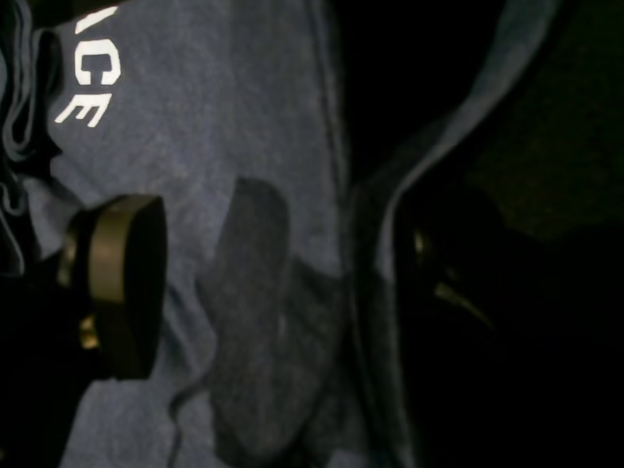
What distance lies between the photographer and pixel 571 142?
0.089m

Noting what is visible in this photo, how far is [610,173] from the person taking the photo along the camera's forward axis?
0.285 feet

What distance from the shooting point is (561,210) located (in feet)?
0.283

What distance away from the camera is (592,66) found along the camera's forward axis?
86 mm

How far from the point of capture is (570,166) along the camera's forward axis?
8.9cm

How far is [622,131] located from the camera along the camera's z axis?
0.085m

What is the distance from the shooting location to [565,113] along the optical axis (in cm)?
8.9

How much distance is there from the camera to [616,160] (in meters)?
0.086

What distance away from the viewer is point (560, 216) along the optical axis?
86 mm
